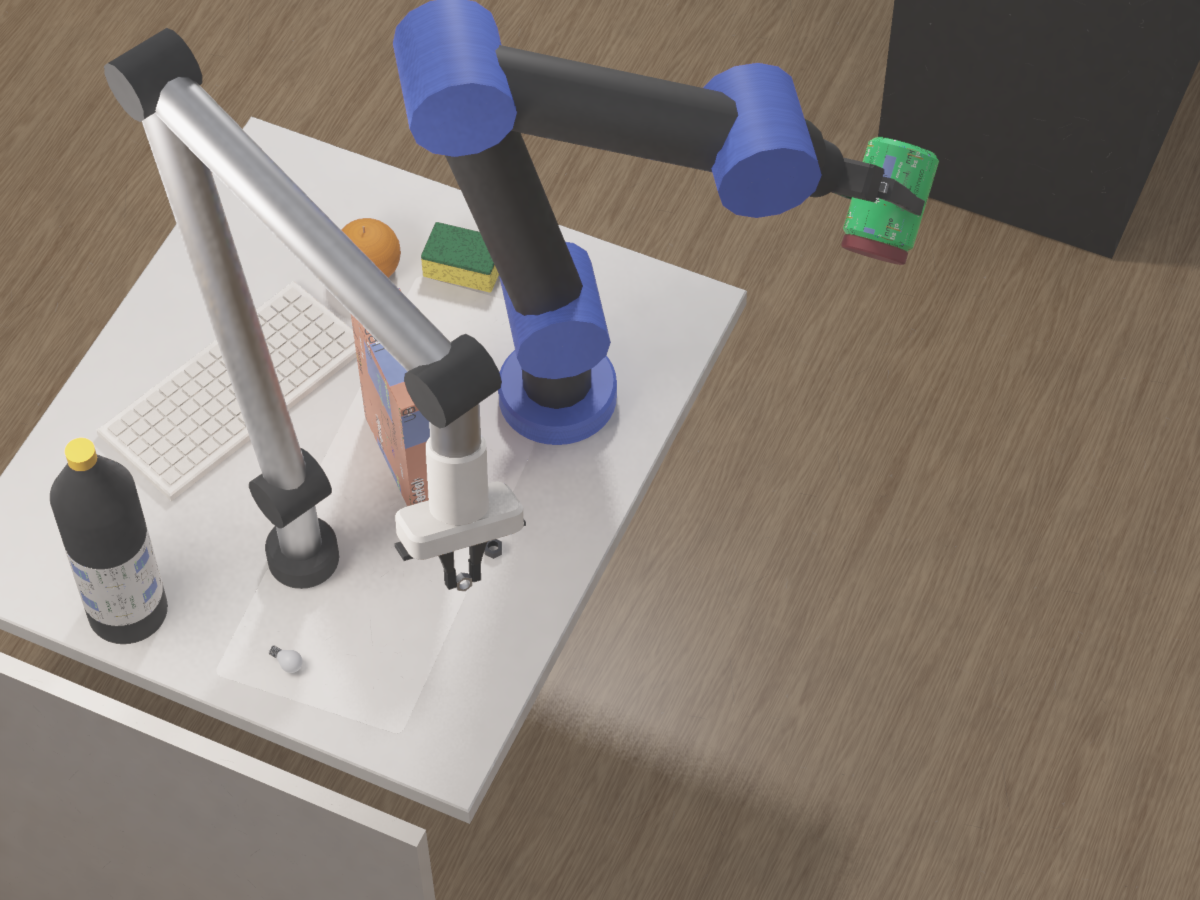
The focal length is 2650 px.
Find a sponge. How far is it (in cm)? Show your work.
Location: (458, 258)
Endpoints: (455, 283), (468, 229)
Apparent size = √((468 − 455)² + (283 − 229)²) = 56 px
True size ≈ 6.6 cm
Distance = focal length × true size / apparent size = 2650 × 6.6 / 56 = 312.3 cm
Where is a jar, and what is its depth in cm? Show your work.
Location: (884, 218)
Endpoints: (872, 257), (906, 143)
Apparent size = √((906 − 872)² + (257 − 143)²) = 119 px
True size ≈ 12.7 cm
Distance = focal length × true size / apparent size = 2650 × 12.7 / 119 = 282.8 cm
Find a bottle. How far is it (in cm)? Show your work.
Location: (108, 545)
Endpoints: (66, 552), (146, 528)
Apparent size = √((146 − 66)² + (552 − 528)²) = 84 px
True size ≈ 8.6 cm
Distance = focal length × true size / apparent size = 2650 × 8.6 / 84 = 271.3 cm
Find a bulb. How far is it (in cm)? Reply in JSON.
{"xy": [287, 659], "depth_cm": 284.4}
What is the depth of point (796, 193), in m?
2.633
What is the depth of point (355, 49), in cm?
423.4
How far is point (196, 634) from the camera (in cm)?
288.9
